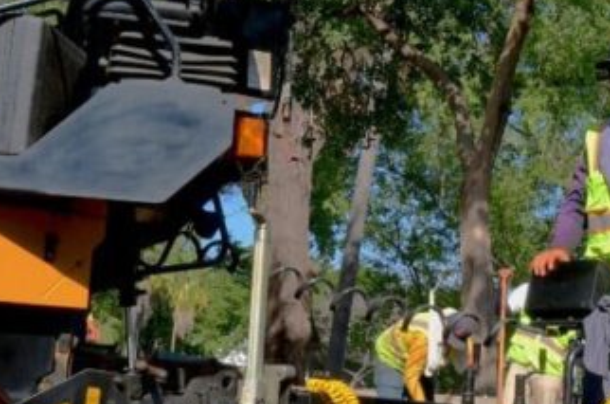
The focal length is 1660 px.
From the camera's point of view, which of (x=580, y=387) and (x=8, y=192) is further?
(x=580, y=387)

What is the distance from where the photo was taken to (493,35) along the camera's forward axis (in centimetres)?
2087

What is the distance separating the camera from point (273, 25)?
5530mm

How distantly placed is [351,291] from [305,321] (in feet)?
38.8

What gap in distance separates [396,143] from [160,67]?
1672 centimetres

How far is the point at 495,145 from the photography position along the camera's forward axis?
66.0ft

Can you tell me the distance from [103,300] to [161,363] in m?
1.70

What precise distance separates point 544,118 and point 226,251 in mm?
32940

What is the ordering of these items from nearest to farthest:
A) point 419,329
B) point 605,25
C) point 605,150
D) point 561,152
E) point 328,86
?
1. point 605,150
2. point 419,329
3. point 328,86
4. point 605,25
5. point 561,152

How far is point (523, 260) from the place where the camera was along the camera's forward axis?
41.5 metres

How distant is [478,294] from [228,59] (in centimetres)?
1446

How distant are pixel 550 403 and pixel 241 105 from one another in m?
7.10

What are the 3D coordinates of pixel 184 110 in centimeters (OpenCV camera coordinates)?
(-38, -29, 527)

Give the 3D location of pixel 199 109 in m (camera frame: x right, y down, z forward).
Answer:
(-0.33, -0.29, 5.28)

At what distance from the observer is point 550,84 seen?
28858mm

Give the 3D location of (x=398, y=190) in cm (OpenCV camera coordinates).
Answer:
(246, -30, 4352)

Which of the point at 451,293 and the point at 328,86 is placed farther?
the point at 451,293

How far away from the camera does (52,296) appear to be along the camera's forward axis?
211 inches

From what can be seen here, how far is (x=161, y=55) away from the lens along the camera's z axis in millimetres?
5468

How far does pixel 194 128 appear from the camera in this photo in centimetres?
526

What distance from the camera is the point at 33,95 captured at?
520 cm

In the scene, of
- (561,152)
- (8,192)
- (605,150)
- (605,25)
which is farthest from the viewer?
(561,152)

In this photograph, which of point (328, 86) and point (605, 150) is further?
point (328, 86)
